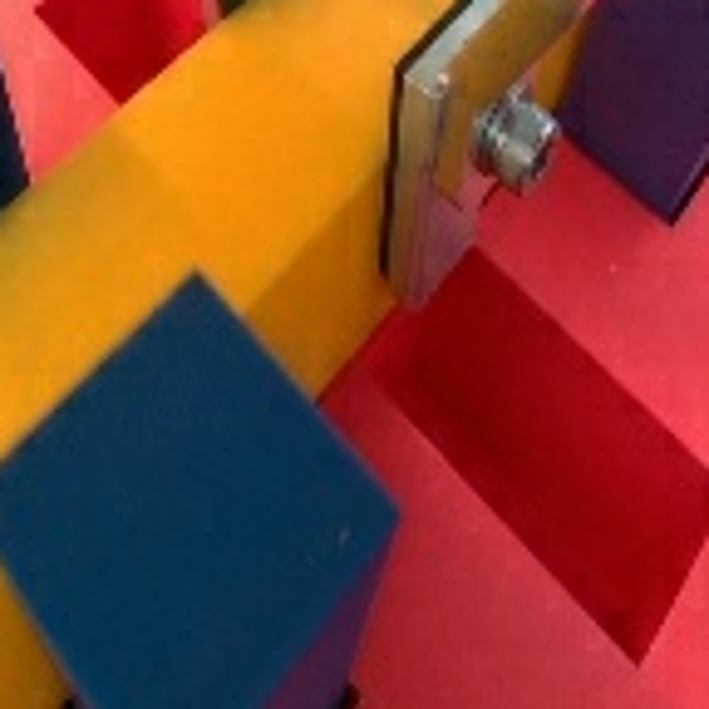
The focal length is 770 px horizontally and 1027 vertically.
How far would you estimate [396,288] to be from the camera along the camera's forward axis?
0.134m

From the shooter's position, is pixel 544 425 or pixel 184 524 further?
pixel 544 425

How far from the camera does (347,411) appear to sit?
0.464ft

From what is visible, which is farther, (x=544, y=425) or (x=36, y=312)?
(x=544, y=425)

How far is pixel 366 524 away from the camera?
0.072m

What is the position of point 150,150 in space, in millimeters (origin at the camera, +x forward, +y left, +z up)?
(116, 32, 24)

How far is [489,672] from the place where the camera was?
0.125 meters

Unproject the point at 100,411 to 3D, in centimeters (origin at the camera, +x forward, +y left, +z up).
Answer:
(7.4, 2.5, -0.4)

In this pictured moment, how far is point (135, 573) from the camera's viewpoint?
0.068m

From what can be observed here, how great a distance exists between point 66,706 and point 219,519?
0.064 m

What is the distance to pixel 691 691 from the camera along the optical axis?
0.128 metres

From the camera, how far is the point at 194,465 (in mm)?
73

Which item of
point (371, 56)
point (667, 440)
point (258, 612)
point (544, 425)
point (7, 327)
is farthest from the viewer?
point (544, 425)

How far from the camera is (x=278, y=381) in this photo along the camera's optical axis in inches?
3.03

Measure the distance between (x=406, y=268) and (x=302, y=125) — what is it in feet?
0.081

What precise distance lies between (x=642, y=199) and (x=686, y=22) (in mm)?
32

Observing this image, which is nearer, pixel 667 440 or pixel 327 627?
pixel 327 627

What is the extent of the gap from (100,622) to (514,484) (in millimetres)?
138

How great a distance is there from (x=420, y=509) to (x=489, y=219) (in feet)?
0.176

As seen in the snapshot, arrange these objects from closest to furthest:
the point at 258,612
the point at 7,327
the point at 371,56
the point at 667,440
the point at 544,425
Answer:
the point at 258,612, the point at 7,327, the point at 371,56, the point at 667,440, the point at 544,425

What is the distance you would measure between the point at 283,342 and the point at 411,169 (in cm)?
2.8

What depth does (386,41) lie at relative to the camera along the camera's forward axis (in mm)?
131

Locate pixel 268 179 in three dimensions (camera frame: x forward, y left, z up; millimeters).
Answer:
(116, 13, 20)
